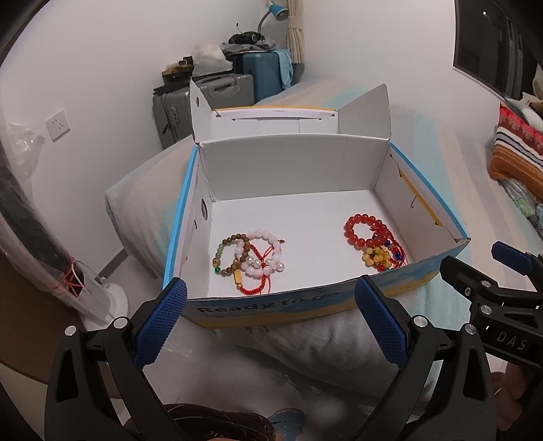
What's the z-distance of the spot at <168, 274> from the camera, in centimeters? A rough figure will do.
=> approximately 15 centimeters
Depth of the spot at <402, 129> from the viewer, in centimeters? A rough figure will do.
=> approximately 72 centimeters
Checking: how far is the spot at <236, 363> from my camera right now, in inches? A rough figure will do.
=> approximately 24 inches
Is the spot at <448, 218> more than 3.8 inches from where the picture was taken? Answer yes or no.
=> yes
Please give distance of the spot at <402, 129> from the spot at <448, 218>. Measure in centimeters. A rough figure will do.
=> approximately 74 centimeters
